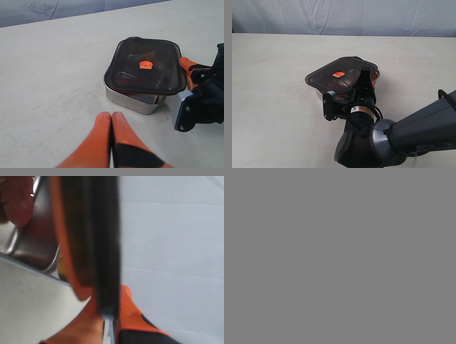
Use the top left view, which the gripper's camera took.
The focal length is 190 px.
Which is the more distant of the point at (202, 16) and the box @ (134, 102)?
The point at (202, 16).
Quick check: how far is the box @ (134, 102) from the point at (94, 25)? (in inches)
15 inches.
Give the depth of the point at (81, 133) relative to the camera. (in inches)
16 inches.
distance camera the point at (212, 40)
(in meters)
0.67 meters.
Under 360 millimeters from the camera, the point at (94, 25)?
No.
